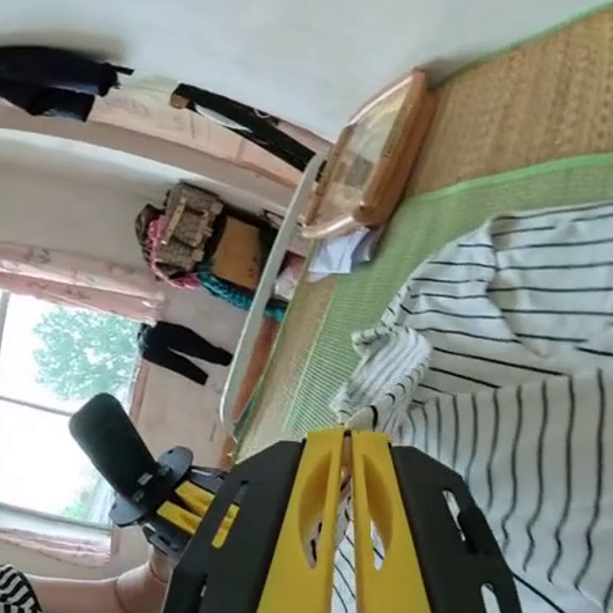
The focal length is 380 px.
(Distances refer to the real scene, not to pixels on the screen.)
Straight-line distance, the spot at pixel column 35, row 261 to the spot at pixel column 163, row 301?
Approx. 1.27 m.
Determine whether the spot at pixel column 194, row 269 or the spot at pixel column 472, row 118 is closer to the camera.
The spot at pixel column 472, row 118.
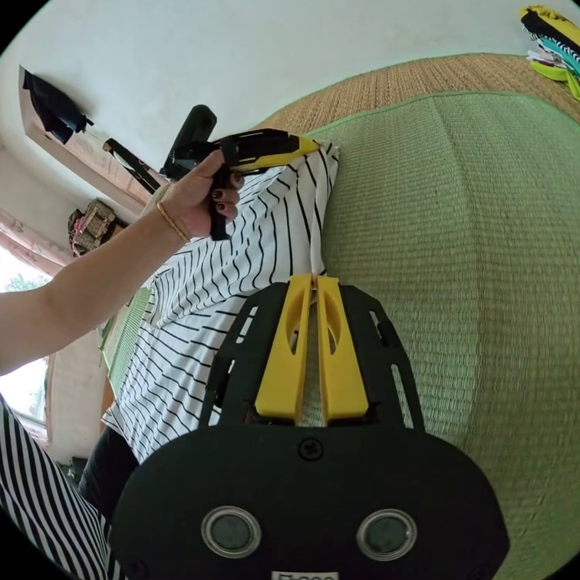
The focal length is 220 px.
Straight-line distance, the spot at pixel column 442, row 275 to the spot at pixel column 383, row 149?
Approx. 0.22 m.
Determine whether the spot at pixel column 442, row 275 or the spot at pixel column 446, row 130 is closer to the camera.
The spot at pixel column 442, row 275.
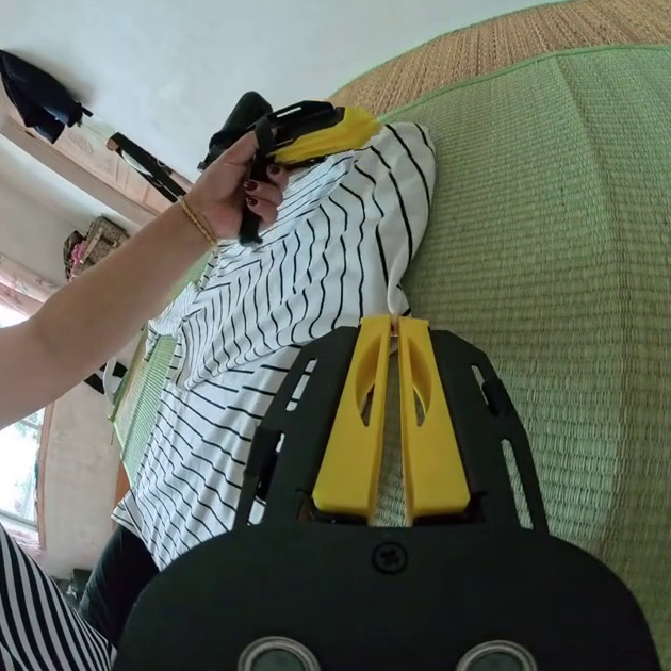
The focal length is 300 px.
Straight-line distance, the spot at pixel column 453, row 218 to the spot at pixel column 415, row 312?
Approx. 0.09 m.
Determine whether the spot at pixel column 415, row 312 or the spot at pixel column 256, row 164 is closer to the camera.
The spot at pixel column 415, row 312.
